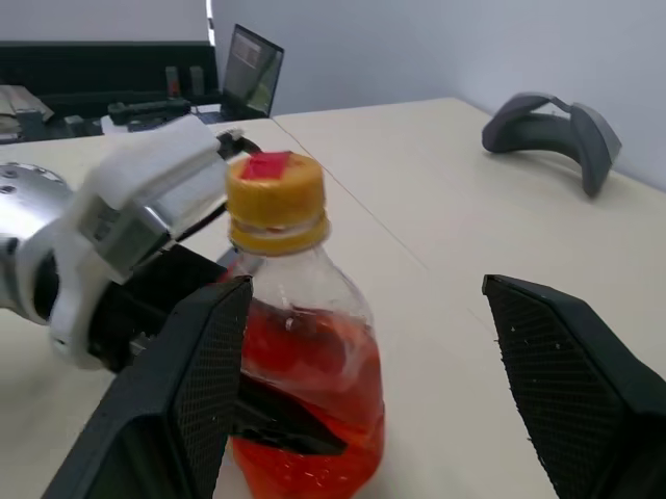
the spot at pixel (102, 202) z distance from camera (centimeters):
11.9
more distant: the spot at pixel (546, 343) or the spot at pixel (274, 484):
spot at pixel (274, 484)
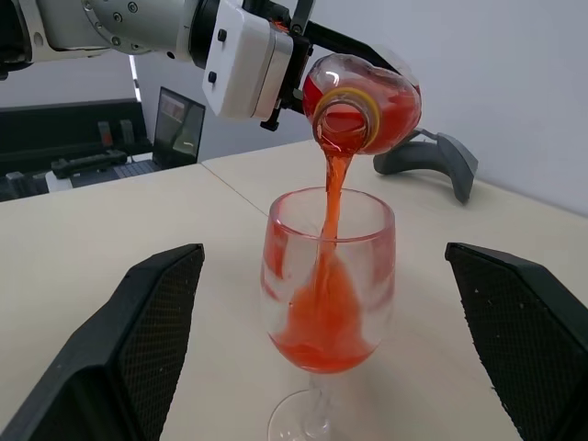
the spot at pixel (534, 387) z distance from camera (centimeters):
6.7
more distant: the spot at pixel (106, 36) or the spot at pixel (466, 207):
spot at pixel (466, 207)
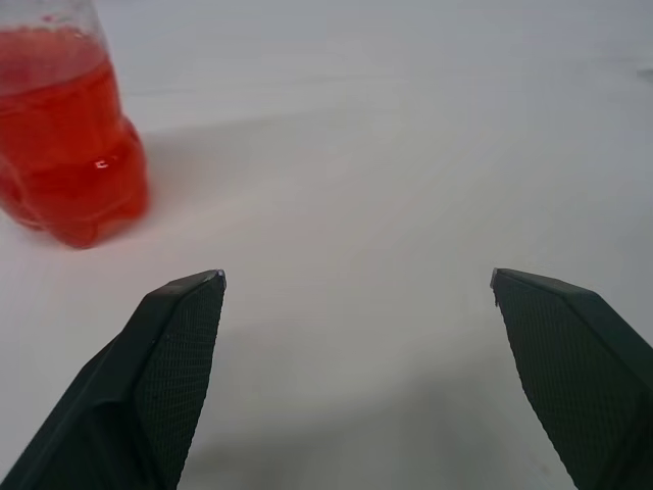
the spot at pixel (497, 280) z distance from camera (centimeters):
10.1
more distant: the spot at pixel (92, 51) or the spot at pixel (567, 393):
spot at pixel (92, 51)
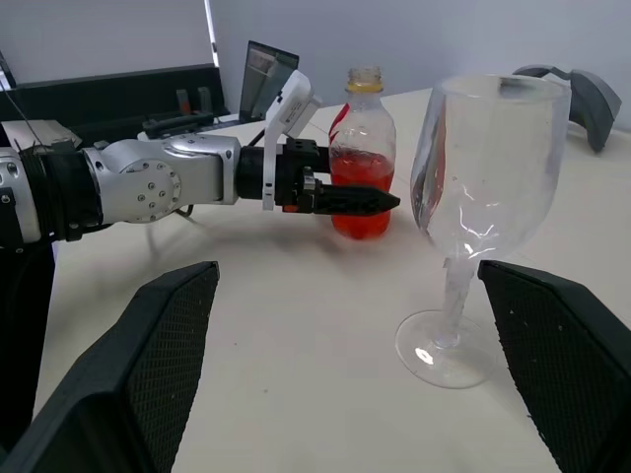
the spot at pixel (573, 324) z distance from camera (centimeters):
6.9
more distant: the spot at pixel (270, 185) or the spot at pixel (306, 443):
spot at pixel (270, 185)
